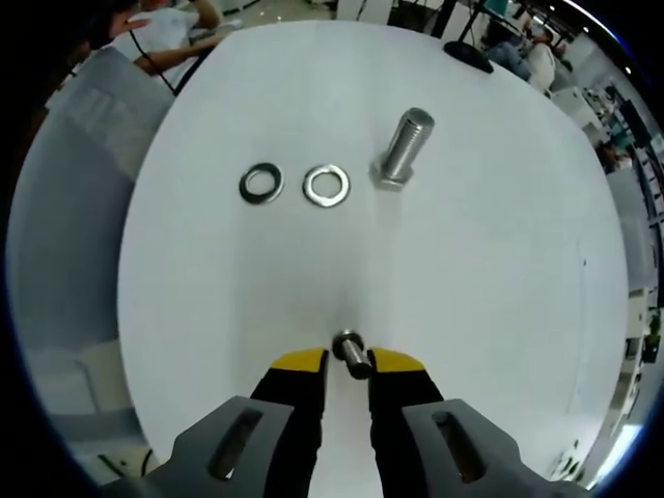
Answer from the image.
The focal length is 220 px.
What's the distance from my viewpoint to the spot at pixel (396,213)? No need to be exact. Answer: The camera is separated from the spot at pixel (396,213) by 16 cm.
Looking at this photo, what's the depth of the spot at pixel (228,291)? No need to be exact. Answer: The depth of the spot at pixel (228,291) is 14 cm.
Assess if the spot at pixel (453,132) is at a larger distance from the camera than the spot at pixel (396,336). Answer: yes
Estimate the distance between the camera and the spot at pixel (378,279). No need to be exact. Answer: In camera coordinates, the spot at pixel (378,279) has a depth of 15 cm.
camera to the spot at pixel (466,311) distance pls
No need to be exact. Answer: The spot at pixel (466,311) sits 15 cm from the camera.
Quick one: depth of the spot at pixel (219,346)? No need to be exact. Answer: Along the camera's viewing axis, the spot at pixel (219,346) is 13 cm out.
